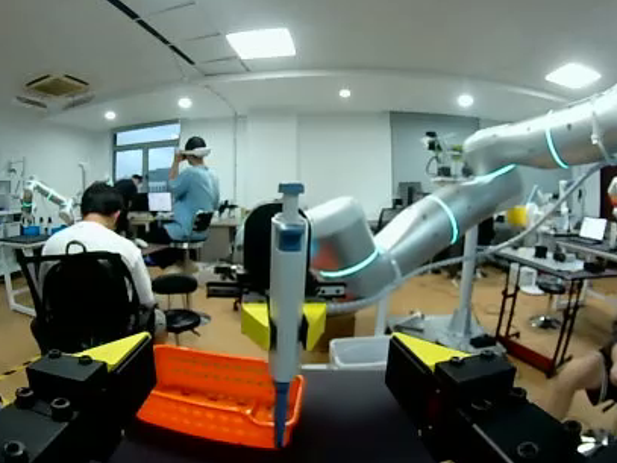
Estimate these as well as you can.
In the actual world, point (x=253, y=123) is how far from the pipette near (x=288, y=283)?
Just about 521.4 centimetres.
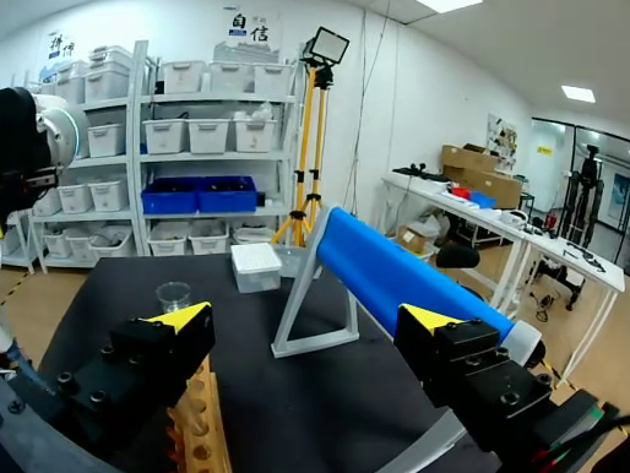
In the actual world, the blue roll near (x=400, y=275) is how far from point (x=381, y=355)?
Just about 28.9 centimetres.
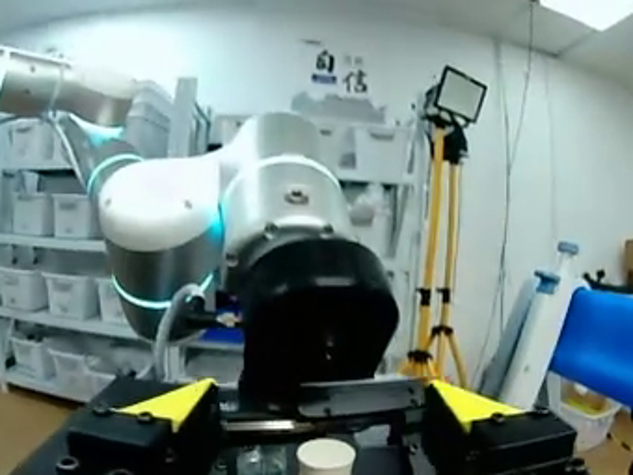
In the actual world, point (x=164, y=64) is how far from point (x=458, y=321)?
Just about 259.5 centimetres.
